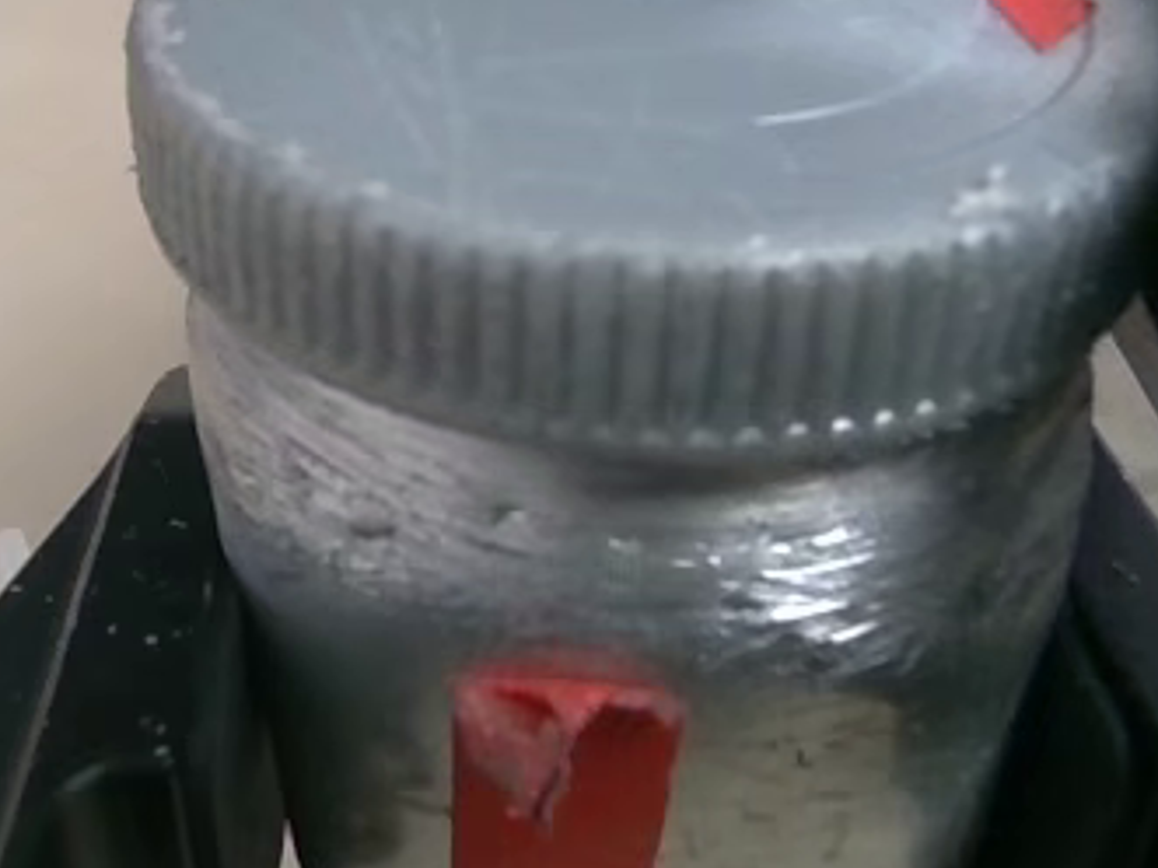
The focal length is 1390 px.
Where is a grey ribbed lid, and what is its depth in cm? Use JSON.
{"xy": [662, 127], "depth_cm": 5.4}
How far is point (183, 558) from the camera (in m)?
0.068
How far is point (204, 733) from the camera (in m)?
0.061
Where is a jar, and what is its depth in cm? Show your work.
Location: (655, 768)
Opposite edges: (212, 474), (1089, 448)
Span in the image = √((1089 − 212)² + (474 − 448)²) = 877 px
Actual span ≈ 4.0 cm
Distance = focal length × actual span ÷ span in the image = 1390 × 4.0 ÷ 877 = 6.3 cm
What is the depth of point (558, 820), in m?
0.061
